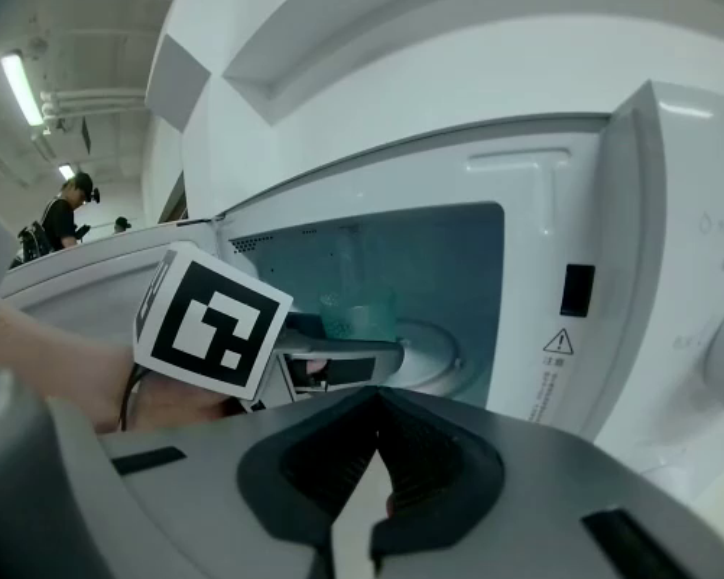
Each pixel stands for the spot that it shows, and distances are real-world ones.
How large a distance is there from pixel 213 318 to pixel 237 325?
0.043 feet

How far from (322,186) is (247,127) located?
622 mm

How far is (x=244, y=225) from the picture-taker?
203 millimetres

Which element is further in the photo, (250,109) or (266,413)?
(250,109)

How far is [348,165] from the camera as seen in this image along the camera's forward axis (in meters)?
0.108

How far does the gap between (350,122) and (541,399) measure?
0.531 metres

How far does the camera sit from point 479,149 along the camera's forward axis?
0.069 metres

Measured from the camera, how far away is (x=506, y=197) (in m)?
0.070

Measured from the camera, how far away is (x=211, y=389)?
0.332ft

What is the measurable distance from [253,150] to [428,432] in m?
0.718

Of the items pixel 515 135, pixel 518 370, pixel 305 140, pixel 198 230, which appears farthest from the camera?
pixel 305 140

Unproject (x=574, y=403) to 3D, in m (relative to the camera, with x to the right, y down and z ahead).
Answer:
(0.094, 0.054, 0.067)

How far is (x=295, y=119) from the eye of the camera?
1.583 ft

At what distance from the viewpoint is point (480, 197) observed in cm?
7.7

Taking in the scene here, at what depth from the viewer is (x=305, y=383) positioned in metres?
0.147

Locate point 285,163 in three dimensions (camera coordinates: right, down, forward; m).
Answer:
(-0.223, -0.351, 0.552)

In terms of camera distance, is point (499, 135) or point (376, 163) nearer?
point (499, 135)

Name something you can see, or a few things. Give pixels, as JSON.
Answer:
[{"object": "cup", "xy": [356, 312]}]
